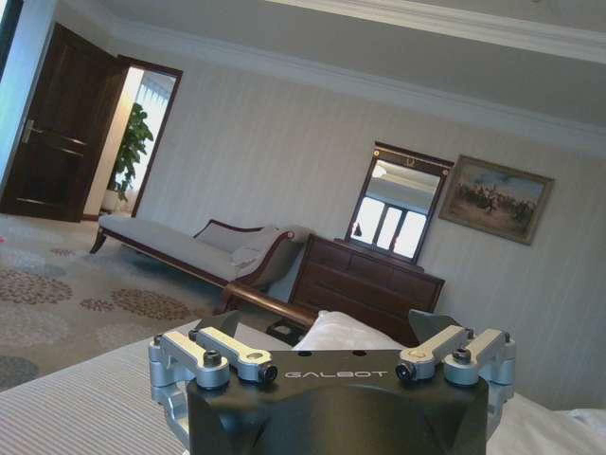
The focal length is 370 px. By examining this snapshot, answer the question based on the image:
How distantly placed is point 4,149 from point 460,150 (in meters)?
4.33

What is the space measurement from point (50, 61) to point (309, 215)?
2.94 meters

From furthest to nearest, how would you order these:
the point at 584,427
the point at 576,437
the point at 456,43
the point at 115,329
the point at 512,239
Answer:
the point at 512,239 → the point at 456,43 → the point at 115,329 → the point at 584,427 → the point at 576,437

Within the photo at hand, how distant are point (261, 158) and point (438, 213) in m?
1.82

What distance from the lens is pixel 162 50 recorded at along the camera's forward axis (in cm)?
418.7

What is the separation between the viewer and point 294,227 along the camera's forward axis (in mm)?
3027

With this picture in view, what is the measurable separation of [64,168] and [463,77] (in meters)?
4.16

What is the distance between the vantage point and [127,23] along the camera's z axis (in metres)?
4.14

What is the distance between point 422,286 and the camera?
2971 mm

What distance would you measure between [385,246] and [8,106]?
3.88 metres

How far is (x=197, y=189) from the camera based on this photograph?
4.01m

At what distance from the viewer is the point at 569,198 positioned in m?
3.16

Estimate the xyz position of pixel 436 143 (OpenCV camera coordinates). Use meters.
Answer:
(1.221, -0.826, 3.448)

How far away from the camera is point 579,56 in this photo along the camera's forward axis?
230.8cm

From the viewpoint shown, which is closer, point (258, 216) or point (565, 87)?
point (565, 87)

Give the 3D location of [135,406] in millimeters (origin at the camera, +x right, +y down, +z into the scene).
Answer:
(-397, 406, 868)

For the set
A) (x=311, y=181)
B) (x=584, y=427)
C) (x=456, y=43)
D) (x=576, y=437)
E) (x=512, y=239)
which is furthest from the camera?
(x=311, y=181)

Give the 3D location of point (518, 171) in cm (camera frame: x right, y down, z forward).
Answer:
(187.6, -54.3, 326.4)

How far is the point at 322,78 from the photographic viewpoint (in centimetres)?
371.3

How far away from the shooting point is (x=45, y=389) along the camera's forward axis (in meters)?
0.83

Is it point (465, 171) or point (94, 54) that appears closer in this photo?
point (465, 171)

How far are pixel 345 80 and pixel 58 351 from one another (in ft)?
10.50

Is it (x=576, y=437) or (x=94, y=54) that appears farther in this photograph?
(x=94, y=54)
